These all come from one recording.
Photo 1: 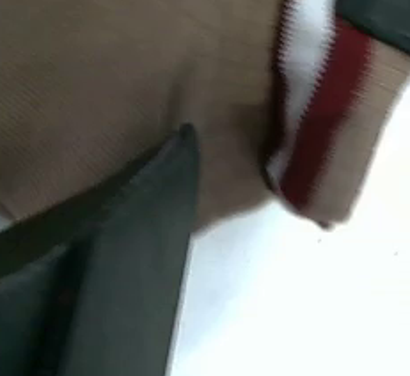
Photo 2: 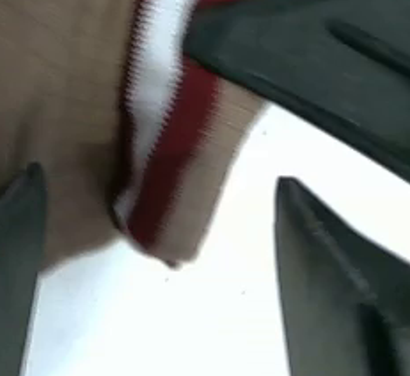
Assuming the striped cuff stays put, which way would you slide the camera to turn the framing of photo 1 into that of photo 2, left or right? right
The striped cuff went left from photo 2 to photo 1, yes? no
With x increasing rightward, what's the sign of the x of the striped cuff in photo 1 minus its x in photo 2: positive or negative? positive
